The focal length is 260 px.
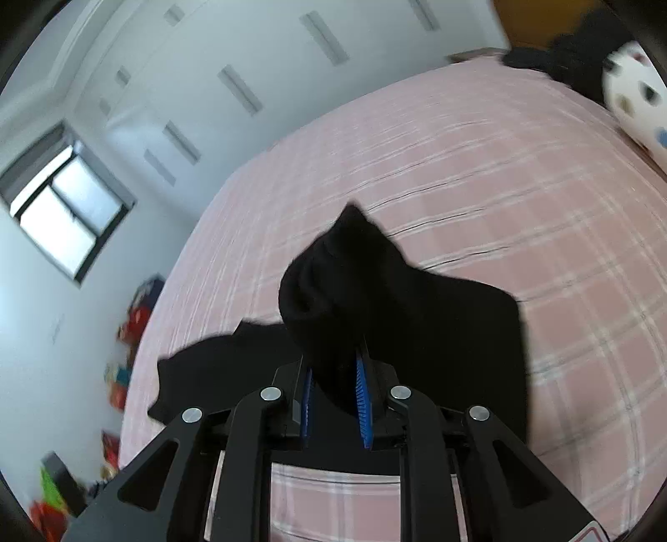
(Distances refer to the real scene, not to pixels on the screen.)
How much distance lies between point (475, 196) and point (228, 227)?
0.720 meters

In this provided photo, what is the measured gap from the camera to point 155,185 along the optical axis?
2.284 m

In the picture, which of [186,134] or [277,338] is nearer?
[277,338]

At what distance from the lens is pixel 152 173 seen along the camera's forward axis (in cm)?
215.5

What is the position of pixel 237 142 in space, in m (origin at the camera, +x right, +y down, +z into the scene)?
(-0.930, -1.271, 2.039)

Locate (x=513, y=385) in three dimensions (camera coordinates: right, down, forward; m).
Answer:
(0.166, 0.101, 0.180)

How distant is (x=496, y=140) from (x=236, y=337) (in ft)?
2.073

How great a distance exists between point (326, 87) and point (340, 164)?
1613 mm

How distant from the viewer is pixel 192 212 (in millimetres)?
2657

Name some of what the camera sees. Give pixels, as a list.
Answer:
- pants (345, 284)
- spotted pillow (633, 96)

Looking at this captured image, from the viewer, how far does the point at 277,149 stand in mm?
1110

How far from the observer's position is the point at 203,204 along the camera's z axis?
2.594m

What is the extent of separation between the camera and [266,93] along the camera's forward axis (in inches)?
66.29

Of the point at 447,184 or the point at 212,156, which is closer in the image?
the point at 447,184

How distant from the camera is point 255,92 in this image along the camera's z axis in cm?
166.7

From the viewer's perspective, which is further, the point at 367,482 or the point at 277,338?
the point at 277,338

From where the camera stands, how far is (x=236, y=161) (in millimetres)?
2202

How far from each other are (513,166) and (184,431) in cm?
51.4
